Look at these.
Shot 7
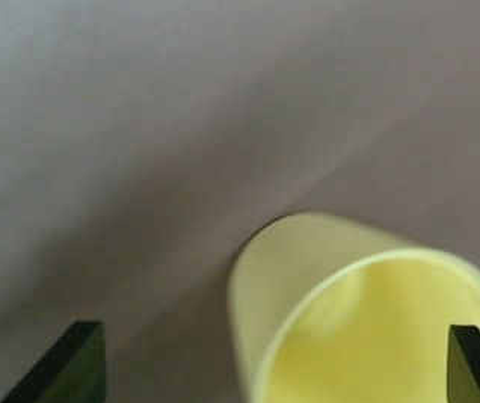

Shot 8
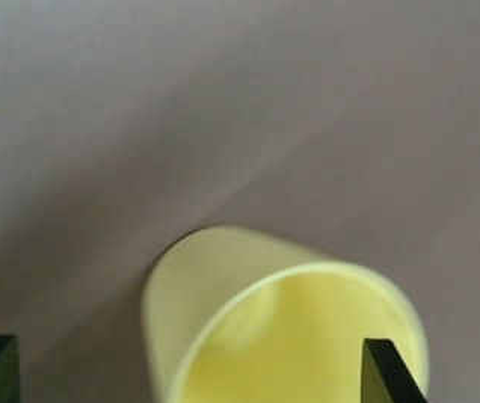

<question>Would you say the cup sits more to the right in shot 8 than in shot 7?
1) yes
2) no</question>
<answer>2</answer>
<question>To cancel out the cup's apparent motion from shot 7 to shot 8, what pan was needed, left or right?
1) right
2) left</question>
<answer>2</answer>
